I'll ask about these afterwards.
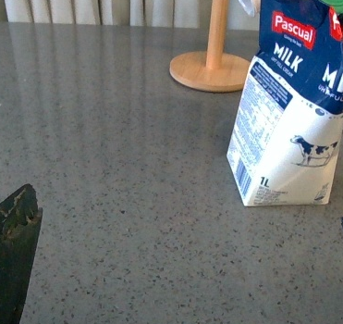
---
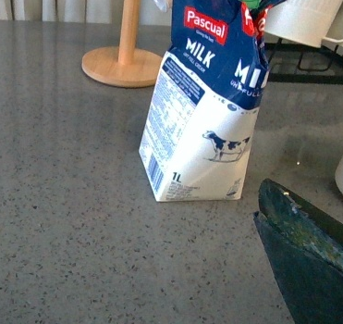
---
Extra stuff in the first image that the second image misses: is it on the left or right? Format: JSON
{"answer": "left"}
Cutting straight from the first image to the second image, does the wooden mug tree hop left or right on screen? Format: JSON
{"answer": "left"}
